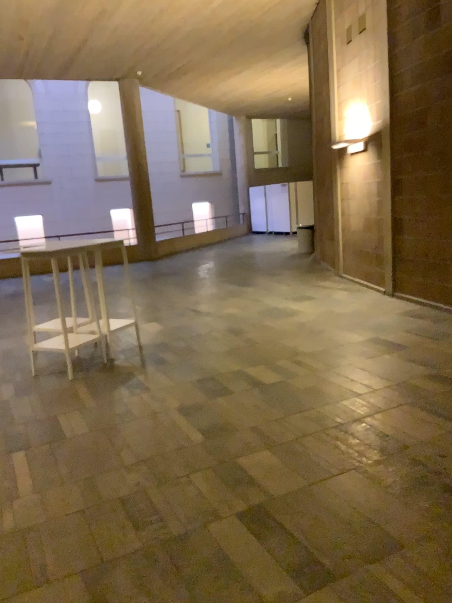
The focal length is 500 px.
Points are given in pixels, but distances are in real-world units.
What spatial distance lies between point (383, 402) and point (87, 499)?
6.71ft

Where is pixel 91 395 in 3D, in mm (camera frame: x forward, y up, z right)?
(4055, -810, -1071)

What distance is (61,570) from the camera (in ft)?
6.97

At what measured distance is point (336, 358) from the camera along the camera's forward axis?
177 inches

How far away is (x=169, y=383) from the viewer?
13.8 ft

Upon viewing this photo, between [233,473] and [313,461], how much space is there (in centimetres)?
45

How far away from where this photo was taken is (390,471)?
266cm

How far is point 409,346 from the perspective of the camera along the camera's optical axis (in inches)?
183

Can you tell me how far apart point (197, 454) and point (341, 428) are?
92cm

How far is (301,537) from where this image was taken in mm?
2197

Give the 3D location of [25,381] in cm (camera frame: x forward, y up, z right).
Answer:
(449, -77, -177)

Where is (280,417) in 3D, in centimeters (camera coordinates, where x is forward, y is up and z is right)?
(342, -83, 37)

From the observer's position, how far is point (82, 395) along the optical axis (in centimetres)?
406

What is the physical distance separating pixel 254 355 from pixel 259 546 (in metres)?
2.65

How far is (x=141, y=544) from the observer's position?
2240mm

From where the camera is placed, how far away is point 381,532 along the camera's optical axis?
219 cm

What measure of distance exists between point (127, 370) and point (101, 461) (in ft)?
5.47

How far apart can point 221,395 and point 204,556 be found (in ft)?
5.81
